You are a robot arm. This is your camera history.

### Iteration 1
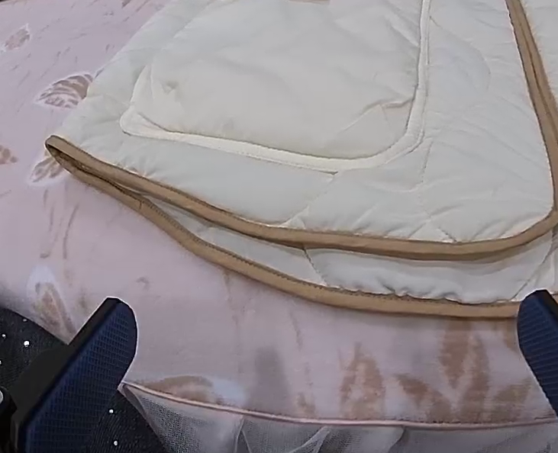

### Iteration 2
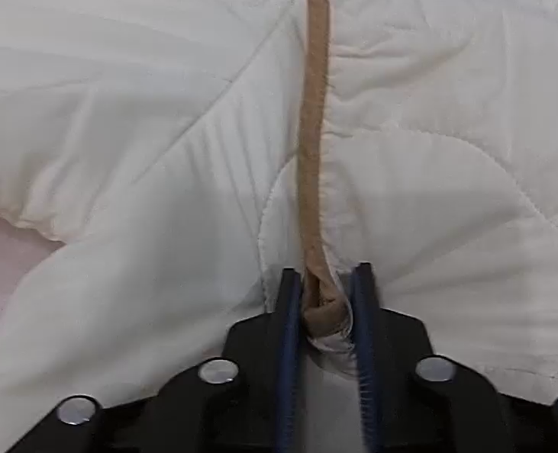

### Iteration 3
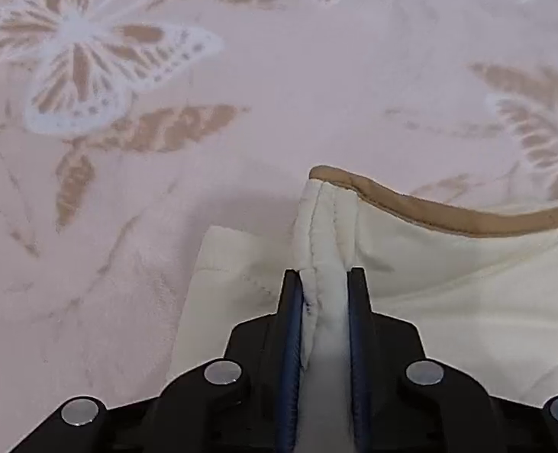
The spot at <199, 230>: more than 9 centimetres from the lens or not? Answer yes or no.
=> yes
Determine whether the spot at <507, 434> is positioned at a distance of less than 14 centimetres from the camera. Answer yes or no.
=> yes
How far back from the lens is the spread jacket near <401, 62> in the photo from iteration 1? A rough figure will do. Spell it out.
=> twenty-two centimetres
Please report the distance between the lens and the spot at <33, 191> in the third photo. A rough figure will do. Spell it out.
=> fifteen centimetres
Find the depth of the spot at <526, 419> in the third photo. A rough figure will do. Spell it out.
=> seven centimetres
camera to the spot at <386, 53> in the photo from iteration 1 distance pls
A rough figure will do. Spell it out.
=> twenty-two centimetres
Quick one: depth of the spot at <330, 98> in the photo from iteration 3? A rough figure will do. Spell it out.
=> nineteen centimetres
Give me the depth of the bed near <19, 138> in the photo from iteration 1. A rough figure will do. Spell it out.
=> twenty-seven centimetres
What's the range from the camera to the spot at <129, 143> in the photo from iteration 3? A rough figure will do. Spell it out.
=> sixteen centimetres
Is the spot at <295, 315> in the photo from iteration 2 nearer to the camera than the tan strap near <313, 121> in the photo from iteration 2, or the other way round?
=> the spot at <295, 315> in the photo from iteration 2
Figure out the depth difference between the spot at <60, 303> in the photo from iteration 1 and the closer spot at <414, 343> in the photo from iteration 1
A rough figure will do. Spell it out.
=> four centimetres
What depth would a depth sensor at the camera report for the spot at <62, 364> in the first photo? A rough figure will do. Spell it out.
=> eight centimetres
